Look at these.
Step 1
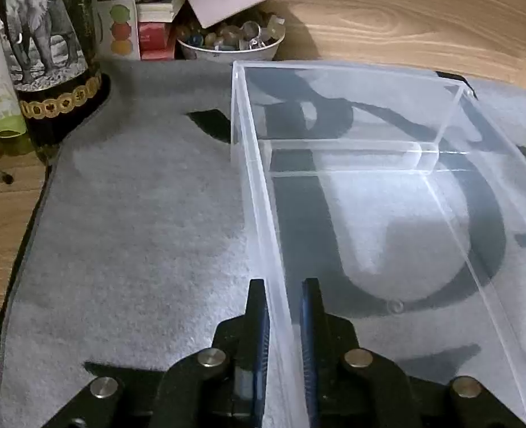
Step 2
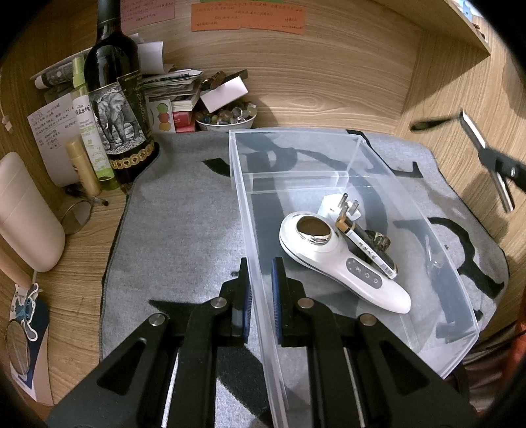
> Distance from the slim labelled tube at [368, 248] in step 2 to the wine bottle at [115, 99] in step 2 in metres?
0.290 m
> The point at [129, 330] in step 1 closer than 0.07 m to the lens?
nope
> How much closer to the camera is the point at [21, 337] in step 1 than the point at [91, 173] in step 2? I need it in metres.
0.072 m
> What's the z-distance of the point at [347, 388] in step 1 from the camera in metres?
0.071 m
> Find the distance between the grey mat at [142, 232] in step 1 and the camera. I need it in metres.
0.200 m
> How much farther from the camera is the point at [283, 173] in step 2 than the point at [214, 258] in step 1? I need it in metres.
0.052 m
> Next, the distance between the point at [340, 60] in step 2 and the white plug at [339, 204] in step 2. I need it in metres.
0.347 m
